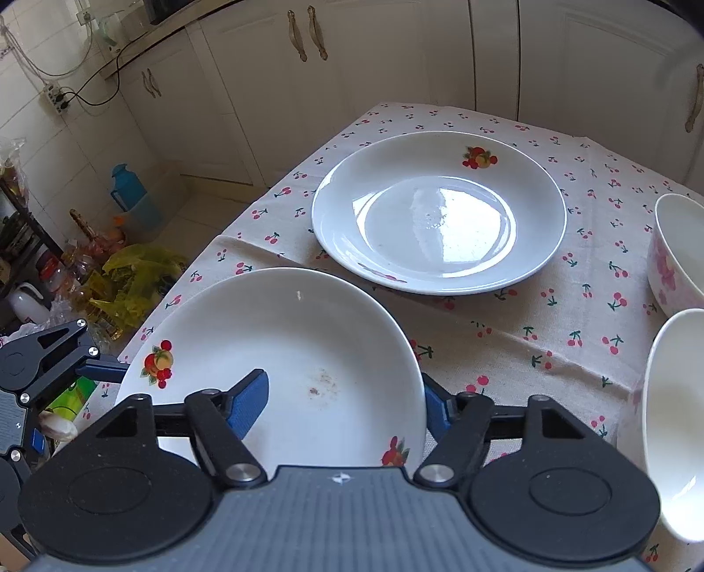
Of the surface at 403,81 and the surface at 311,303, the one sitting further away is the surface at 403,81.
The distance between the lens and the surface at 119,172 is 114.1 centimeters.
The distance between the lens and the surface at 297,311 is 17.0 centimeters.
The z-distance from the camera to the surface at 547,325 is 16.5 centimeters.
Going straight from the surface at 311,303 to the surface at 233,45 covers 88.8 centimeters.
